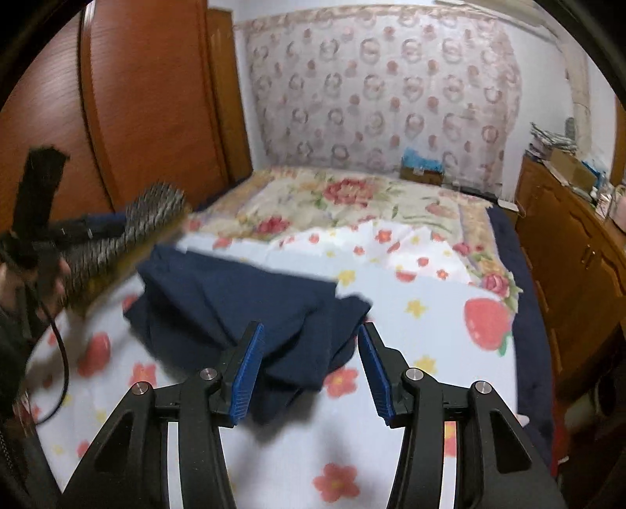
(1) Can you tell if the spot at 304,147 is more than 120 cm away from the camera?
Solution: Yes
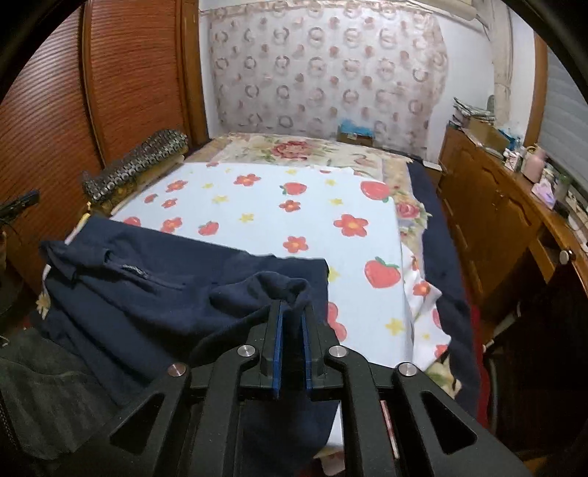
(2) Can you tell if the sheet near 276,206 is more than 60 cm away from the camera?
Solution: No
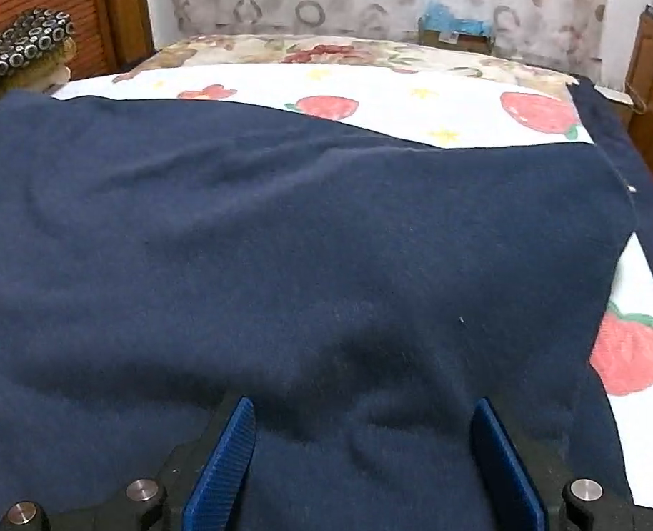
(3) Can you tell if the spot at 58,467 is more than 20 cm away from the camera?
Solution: No
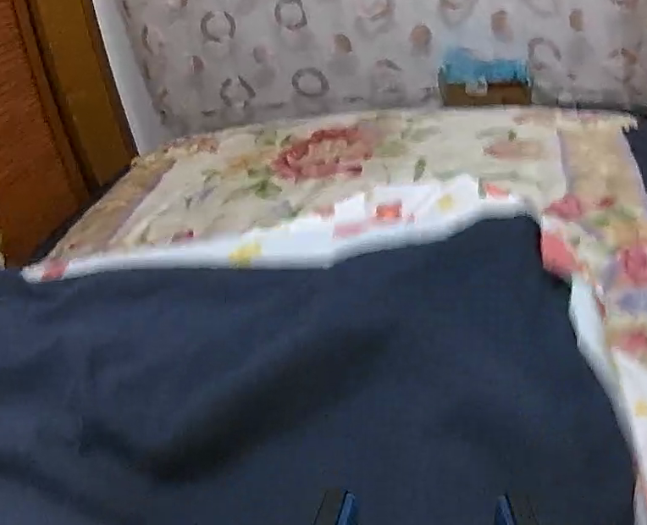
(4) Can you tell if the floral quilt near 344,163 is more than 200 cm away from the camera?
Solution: No
